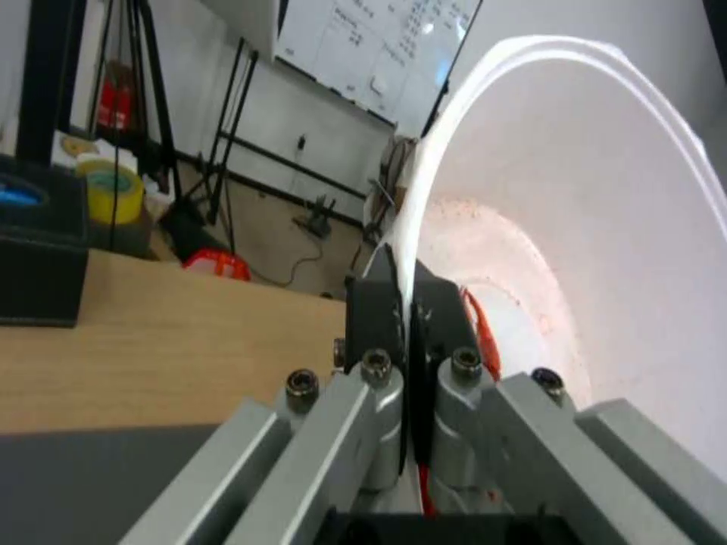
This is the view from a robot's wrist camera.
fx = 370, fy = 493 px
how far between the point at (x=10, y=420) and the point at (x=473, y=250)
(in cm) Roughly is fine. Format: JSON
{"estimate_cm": 42}
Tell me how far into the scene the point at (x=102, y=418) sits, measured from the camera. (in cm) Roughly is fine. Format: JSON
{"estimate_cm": 38}
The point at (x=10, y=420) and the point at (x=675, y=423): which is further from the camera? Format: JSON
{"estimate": "point at (x=10, y=420)"}
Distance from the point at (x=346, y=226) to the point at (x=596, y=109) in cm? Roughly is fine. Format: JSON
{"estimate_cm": 338}
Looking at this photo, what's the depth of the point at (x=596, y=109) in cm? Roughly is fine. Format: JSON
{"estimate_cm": 19}
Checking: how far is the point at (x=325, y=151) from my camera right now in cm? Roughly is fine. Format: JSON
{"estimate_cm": 314}
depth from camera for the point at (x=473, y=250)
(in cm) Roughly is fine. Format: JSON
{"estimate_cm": 22}
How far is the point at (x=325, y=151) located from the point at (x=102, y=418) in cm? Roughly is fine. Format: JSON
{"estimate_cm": 291}
